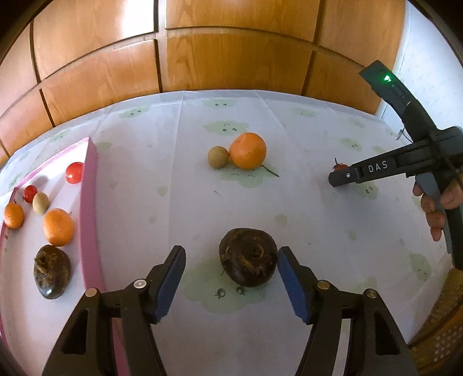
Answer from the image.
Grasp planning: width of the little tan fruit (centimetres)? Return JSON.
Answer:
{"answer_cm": 2.4}
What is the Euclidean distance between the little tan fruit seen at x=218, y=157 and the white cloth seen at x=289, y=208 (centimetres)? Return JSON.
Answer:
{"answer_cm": 9.0}
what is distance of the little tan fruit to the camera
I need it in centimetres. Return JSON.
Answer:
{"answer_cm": 18.4}
